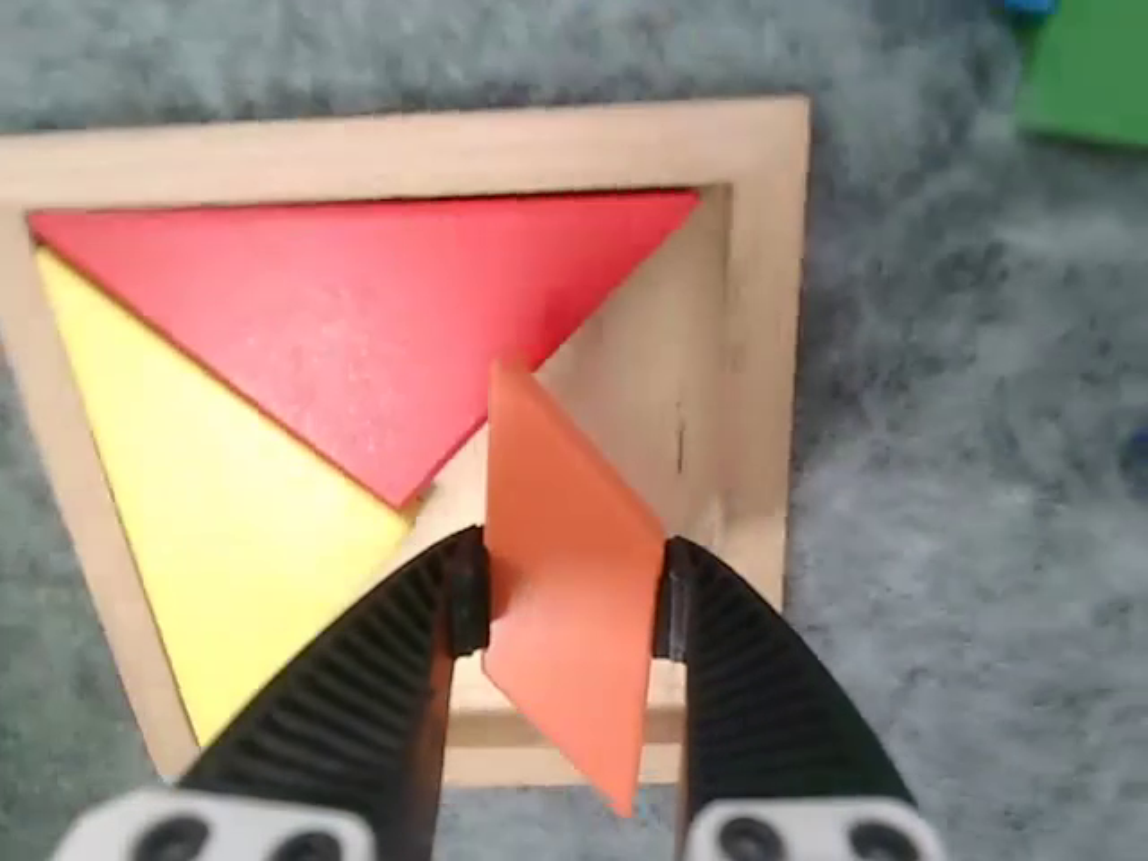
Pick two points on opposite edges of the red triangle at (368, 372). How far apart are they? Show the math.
True size ~ 4.6 cm
Endpoints: (362, 202), (373, 493)
Apparent size = sqrt((373 - 362)**2 + (493 - 202)**2) = 291 px
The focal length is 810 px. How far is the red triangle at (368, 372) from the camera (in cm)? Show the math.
Distance from the camera = focal length * true size / apparent size = 810 * 4.6 / 291 = 12.8 cm
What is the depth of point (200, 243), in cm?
11.9
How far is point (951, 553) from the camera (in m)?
0.145
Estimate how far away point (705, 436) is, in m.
0.135
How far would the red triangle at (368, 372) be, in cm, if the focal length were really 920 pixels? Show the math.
Distance from the camera = focal length * true size / apparent size = 920 * 4.6 / 291 = 14.5 cm
